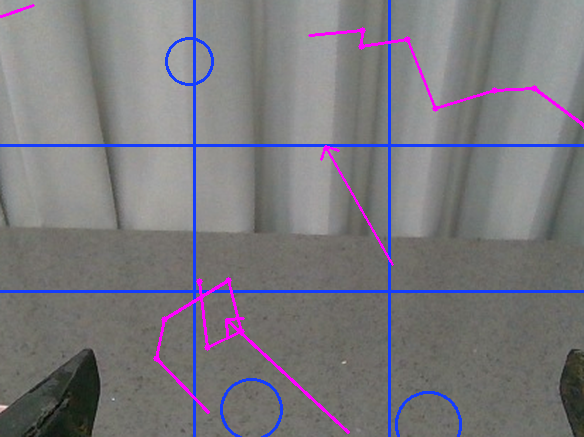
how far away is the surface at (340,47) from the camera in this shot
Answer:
The distance between the lens and the surface at (340,47) is 23.3 inches.
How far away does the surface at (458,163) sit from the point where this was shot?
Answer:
Along the camera's viewing axis, the surface at (458,163) is 27.6 inches out.
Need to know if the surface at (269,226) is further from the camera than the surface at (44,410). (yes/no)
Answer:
Yes
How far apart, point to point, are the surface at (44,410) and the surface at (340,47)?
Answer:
The Euclidean distance from the surface at (44,410) to the surface at (340,47) measures 22.0 inches.
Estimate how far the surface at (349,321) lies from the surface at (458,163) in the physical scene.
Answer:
The 3D distance between the surface at (458,163) and the surface at (349,321) comes to 10.7 inches.
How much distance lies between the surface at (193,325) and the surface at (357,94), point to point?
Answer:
A straight line from the surface at (193,325) to the surface at (357,94) would be 12.4 inches long.
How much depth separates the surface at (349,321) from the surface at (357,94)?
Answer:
The surface at (357,94) is farther from the camera than the surface at (349,321) by 3.7 inches.
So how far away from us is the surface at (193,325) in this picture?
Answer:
The distance from the camera to the surface at (193,325) is 21.1 inches.
